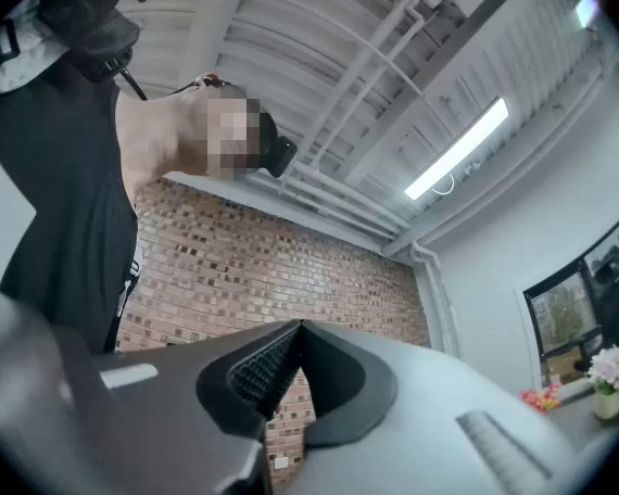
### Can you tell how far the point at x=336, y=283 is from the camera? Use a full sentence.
The point at x=336, y=283 sits 160.5 cm from the camera.

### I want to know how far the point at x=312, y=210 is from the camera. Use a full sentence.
From where the picture was taken, the point at x=312, y=210 is about 198.5 cm away.

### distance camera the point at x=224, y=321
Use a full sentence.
The point at x=224, y=321 sits 96.5 cm from the camera.

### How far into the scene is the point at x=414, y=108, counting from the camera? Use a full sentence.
From the lens, the point at x=414, y=108 is about 94.9 cm away.

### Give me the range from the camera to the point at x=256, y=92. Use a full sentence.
From the lens, the point at x=256, y=92 is about 110.7 cm away.

